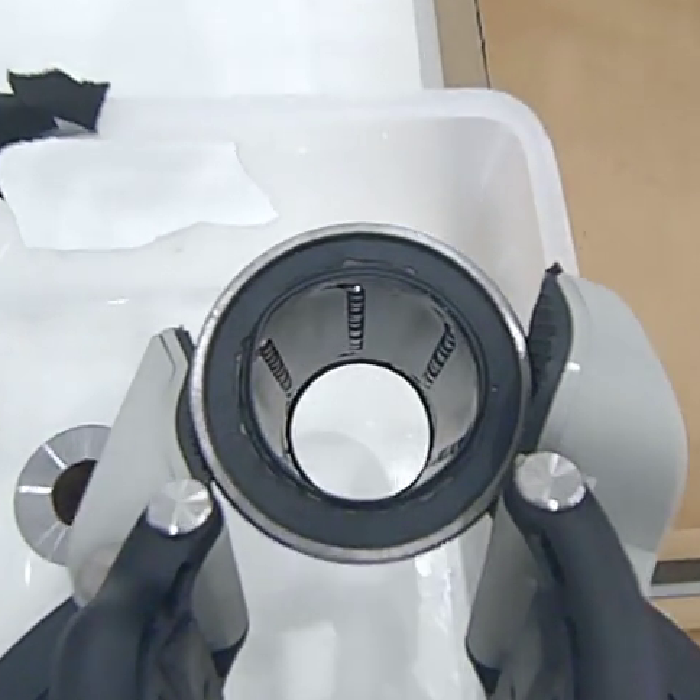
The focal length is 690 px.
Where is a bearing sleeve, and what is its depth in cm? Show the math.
Position in the image: (355, 524)
Edge pixels: (287, 545), (430, 245)
Span in the image = sqrt((430 - 287)^2 + (545 - 245)^2) = 332 px
Physical span ≈ 5.0 cm
Depth = focal length * physical span / span in the image = 690 * 5.0 / 332 = 10.4 cm
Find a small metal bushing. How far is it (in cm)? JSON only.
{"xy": [57, 496], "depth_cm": 18.3}
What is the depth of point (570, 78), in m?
0.31
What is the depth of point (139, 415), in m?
0.10
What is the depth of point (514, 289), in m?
0.19
